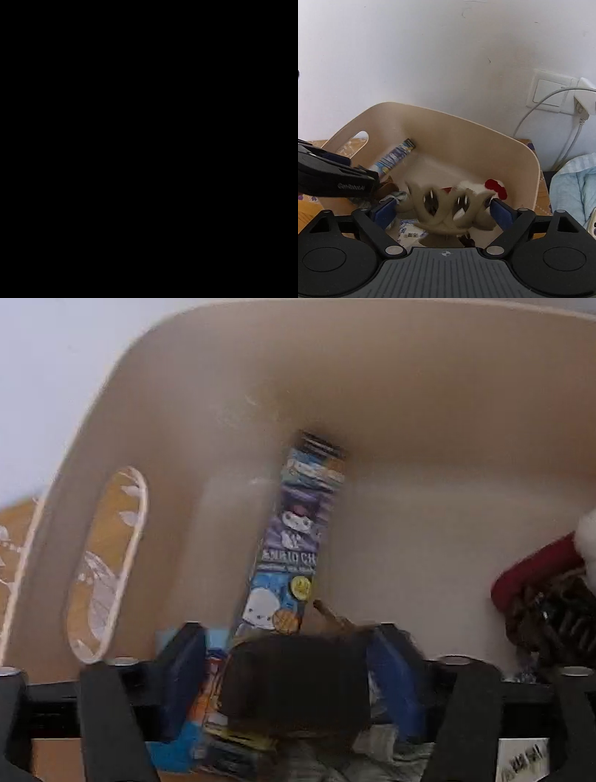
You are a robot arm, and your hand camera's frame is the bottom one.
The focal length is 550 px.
Prompt: depth of the cartoon-print stick pack @ (x=296, y=537)
I need it in mm. Answer in a sentence.
Response: Its depth is about 238 mm.

Prompt: depth of pixel (x=504, y=479)
I need it in mm. Answer in a sentence.
Response: Its depth is about 262 mm.

Prompt: depth of the beige plastic bin @ (x=440, y=376)
I need it in mm. Answer in a sentence.
Response: Its depth is about 213 mm.

Prompt: depth of pixel (x=203, y=299)
I need it in mm. Answer in a sentence.
Response: Its depth is about 244 mm.

Prompt: depth of pixel (x=579, y=588)
I need it in mm. Answer in a sentence.
Response: Its depth is about 224 mm.

Prompt: depth of pixel (x=313, y=439)
I need it in mm. Answer in a sentence.
Response: Its depth is about 254 mm.

Prompt: For the log: distance between the beige plastic bin @ (x=440, y=376) and pixel (x=486, y=396), in mm? Tell me briefly.
Response: About 23 mm.

